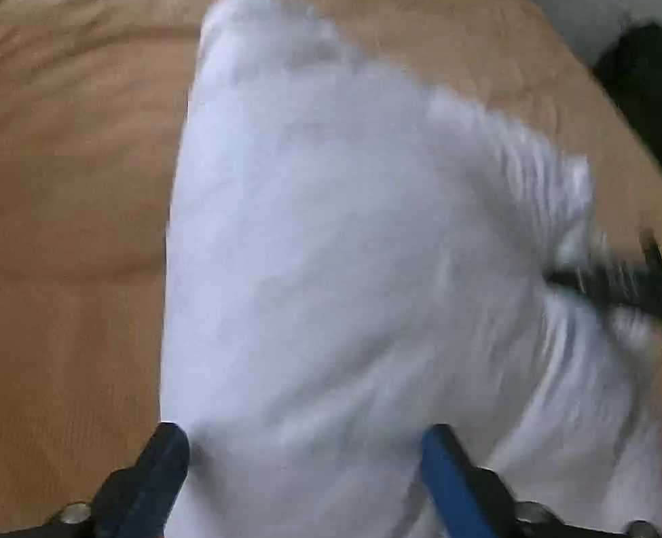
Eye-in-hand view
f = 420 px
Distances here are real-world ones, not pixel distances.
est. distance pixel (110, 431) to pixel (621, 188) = 72.1 centimeters
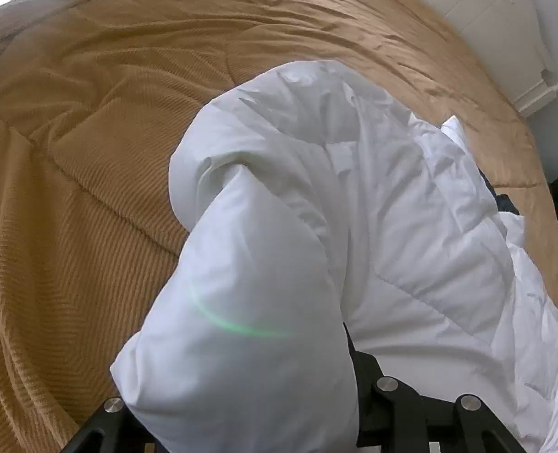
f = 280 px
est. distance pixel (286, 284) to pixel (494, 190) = 54.2 centimeters
